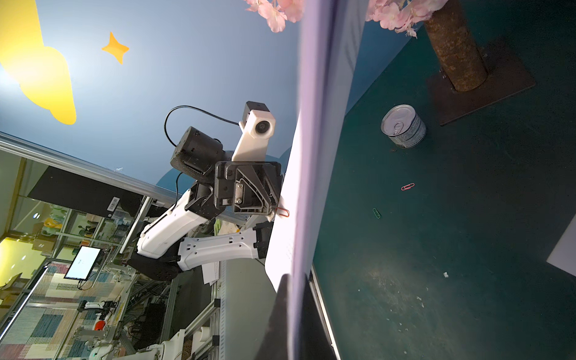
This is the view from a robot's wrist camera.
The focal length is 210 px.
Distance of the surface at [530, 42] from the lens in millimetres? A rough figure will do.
373 millimetres
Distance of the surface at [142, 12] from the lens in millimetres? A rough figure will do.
485 millimetres
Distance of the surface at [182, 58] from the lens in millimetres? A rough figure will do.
559 millimetres
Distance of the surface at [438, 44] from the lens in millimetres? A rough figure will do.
360 millimetres
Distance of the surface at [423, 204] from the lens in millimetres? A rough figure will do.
427 millimetres
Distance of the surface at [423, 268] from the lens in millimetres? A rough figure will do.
389 millimetres
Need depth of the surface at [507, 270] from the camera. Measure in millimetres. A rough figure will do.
308 millimetres
